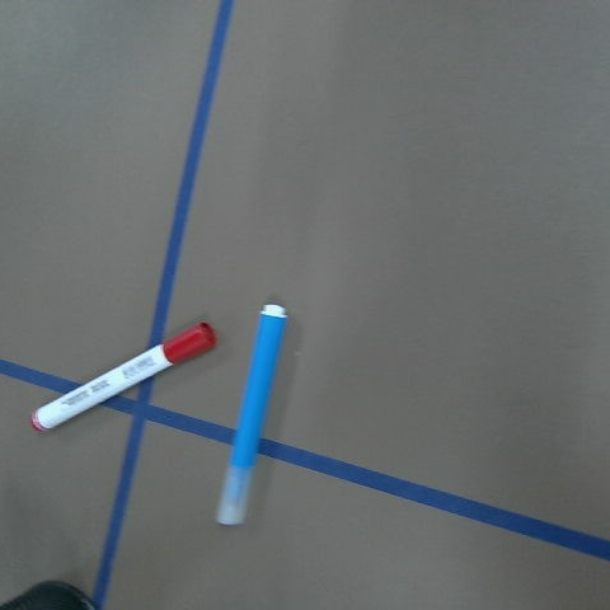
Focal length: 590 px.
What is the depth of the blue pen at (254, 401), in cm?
37.4
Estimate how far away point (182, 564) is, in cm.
38.1
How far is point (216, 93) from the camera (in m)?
0.391
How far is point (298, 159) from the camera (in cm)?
37.1
